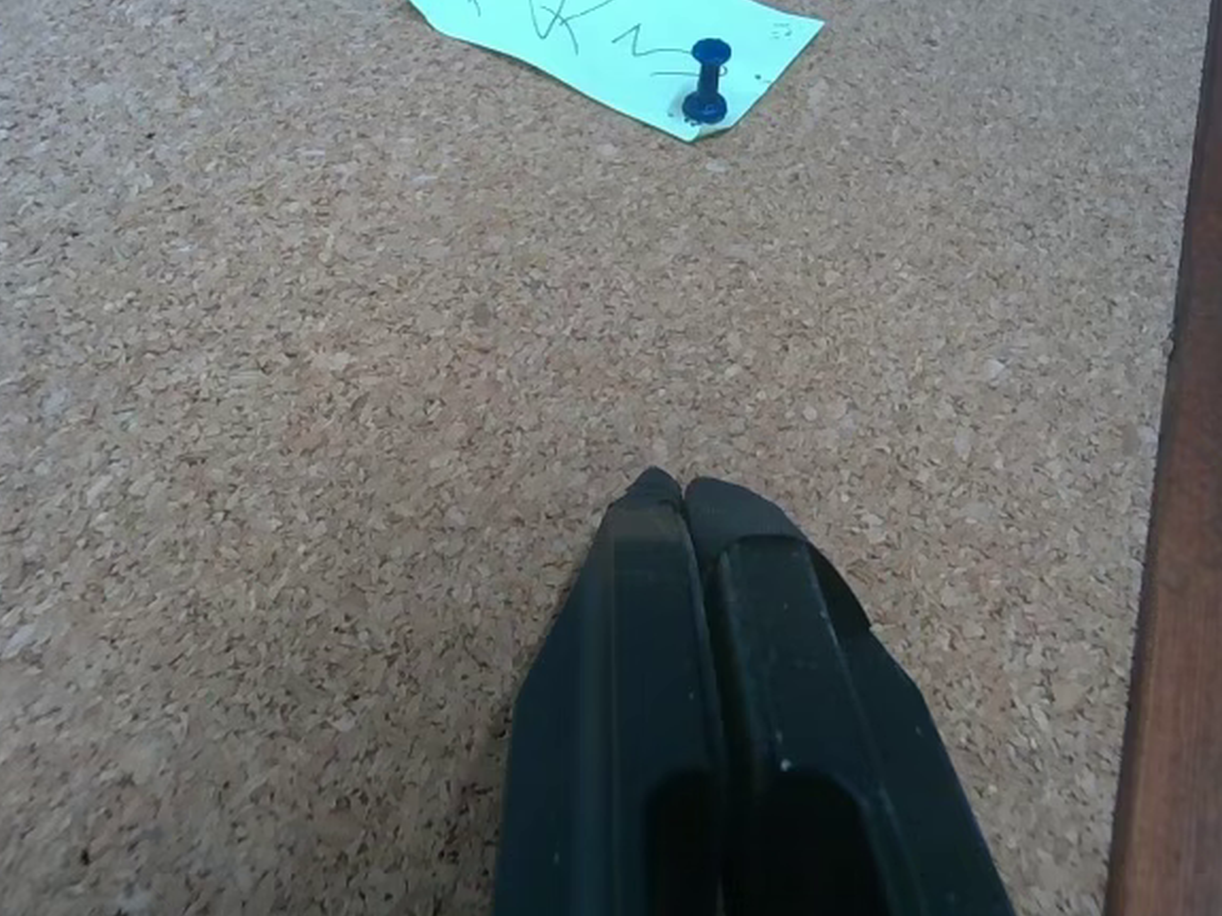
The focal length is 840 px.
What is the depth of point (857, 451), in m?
0.11
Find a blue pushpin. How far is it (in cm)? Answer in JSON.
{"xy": [706, 107], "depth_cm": 14.6}
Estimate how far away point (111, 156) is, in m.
0.13
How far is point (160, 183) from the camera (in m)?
0.13
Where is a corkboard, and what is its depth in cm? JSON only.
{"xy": [324, 309], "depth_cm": 11.8}
